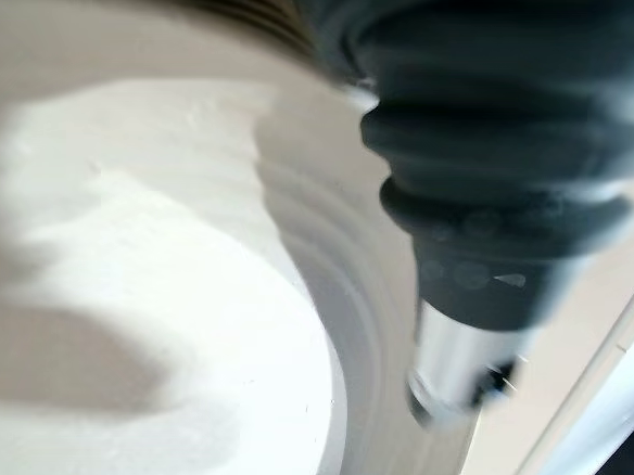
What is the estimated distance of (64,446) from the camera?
0.351 feet

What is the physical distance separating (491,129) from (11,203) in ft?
0.390

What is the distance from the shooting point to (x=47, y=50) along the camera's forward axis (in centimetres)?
8.2

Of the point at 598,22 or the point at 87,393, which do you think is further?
the point at 87,393

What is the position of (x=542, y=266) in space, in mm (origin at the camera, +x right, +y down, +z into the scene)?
(57, 7, 86)

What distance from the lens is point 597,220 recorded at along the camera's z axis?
8.2cm

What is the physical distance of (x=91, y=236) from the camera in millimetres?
100

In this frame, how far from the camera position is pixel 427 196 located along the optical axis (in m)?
0.088

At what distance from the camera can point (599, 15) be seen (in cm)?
6.4

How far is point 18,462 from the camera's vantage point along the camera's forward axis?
0.331 ft

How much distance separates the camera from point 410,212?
0.299ft

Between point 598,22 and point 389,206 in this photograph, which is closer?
point 598,22

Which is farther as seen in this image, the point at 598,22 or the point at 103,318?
the point at 103,318

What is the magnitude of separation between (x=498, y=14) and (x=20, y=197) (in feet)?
0.385

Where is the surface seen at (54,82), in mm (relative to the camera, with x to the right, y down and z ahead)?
(-63, -37, 85)

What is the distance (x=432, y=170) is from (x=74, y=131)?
9.1 cm

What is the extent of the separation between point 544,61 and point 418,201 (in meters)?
0.037

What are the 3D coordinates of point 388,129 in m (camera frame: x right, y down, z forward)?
(0.017, -0.025, 0.082)

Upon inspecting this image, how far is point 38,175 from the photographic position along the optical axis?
0.091 meters

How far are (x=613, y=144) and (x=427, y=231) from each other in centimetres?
4.2

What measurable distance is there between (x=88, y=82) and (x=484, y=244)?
0.352 feet
